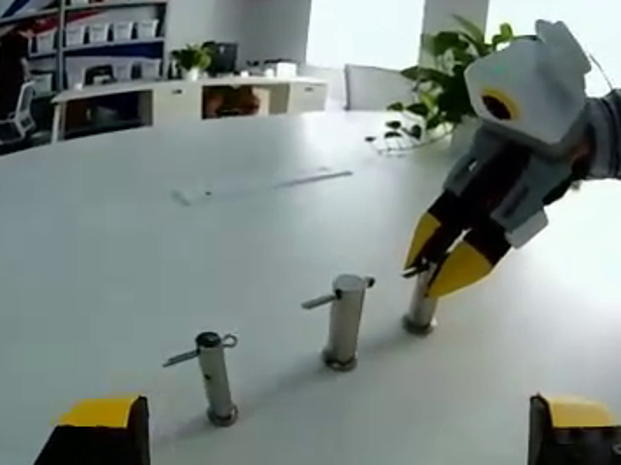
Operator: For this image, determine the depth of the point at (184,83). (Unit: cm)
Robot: approx. 264.5 cm
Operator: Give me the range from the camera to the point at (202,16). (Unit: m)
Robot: approx. 4.653 m
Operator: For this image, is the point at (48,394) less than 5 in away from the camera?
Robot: nope
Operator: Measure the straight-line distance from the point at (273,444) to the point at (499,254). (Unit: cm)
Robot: approx. 18.6 cm
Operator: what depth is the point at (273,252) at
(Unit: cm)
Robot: approx. 37.2 cm
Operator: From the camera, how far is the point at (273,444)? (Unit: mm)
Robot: approx. 181 mm
